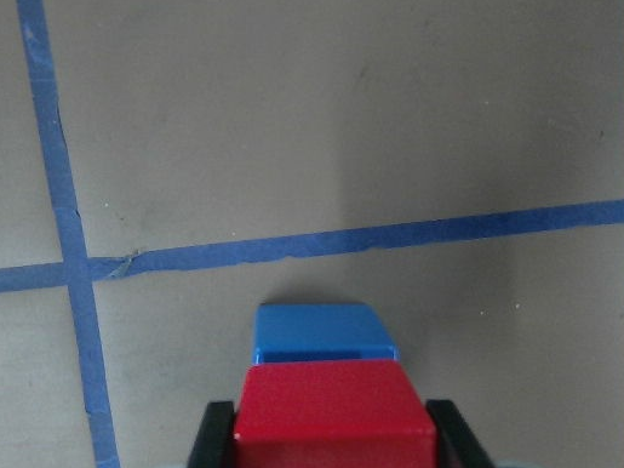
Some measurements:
Query: Locate the red block and estimate the distance from the camera (millimetres). Don't guess: give 'missing' if it isn't shown.
Result: (x=332, y=441), 137 mm
Query: how far away is point (x=475, y=347) from the camera in this shot
Measure in millimetres.
Result: 247 mm
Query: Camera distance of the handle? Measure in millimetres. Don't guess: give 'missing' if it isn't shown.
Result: missing
Query: distance from camera to point (x=256, y=394)? Measure in millimetres.
Result: 156 mm
Query: Where in the image can you see the blue block? Don't guess: give 'missing' if it isn't shown.
Result: (x=322, y=331)
